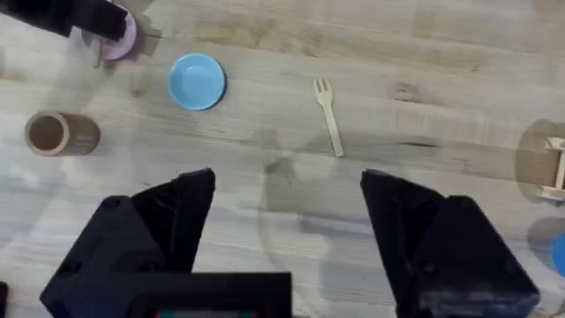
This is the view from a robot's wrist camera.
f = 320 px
* **the spot at pixel x=305, y=163 range from camera (cm):** 46.2
* **depth of the spot at pixel x=79, y=89 (cm):** 46.0
* **point-to-point distance the spot at pixel x=54, y=79–the spot at pixel x=215, y=62 (cm):** 23.4
* **estimated depth of the spot at pixel x=39, y=173 (cm):** 46.1
* **distance from camera to the spot at pixel x=368, y=126 (cm):** 46.2
* **measured distance the spot at pixel x=39, y=173 to the spot at pixel x=39, y=90 (cm):** 11.9
